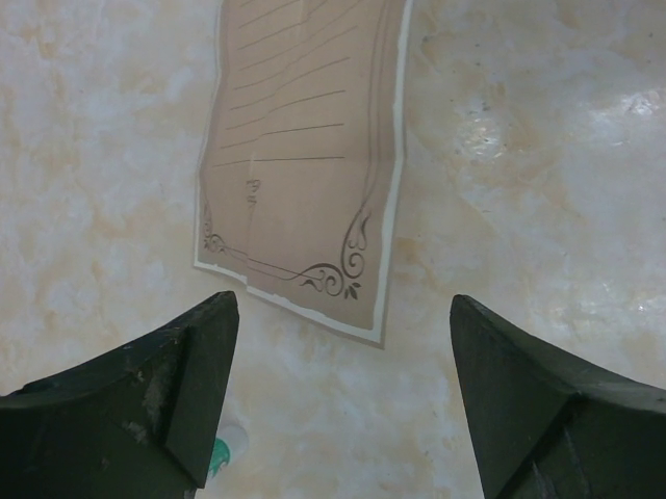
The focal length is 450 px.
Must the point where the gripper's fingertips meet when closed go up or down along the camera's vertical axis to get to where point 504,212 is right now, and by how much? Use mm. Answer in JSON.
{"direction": "up", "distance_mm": 39}

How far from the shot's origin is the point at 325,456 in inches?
10.35

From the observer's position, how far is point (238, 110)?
10.85 inches

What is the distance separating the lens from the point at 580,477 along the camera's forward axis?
0.07m

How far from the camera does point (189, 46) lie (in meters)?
0.30

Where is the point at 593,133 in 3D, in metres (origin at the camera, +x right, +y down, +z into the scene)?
(0.130, -0.058, 0.220)

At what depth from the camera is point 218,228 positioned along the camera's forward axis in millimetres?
277

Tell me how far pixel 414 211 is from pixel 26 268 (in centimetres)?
29.6

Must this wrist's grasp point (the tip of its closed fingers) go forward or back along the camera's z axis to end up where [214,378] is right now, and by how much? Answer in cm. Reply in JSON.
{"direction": "back", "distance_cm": 2.3}

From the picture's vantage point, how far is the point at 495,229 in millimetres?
234

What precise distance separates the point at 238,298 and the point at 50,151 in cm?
19.3

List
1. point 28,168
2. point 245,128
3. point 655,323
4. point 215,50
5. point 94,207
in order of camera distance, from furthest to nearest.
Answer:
point 28,168, point 94,207, point 215,50, point 245,128, point 655,323

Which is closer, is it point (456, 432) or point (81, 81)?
point (456, 432)

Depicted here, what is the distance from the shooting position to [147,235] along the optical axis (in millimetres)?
307

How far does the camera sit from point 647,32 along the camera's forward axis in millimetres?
213

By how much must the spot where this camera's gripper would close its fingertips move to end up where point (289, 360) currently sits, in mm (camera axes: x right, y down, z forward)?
(-28, 47, 122)

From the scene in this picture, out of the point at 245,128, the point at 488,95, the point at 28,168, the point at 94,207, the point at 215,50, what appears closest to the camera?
the point at 488,95

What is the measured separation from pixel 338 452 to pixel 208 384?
16.6 cm

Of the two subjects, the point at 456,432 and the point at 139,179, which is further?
the point at 139,179

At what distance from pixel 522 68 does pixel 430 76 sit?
4.8cm

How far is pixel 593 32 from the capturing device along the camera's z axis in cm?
22.1

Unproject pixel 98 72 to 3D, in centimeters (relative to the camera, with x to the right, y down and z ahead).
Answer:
(-16.9, -12.8, 32.3)

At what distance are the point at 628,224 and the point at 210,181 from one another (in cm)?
23.4

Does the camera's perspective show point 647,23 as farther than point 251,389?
No

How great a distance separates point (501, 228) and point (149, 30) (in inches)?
10.52

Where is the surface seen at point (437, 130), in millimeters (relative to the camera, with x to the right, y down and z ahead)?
(57, -65, 245)

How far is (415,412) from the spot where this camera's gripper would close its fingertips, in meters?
0.13
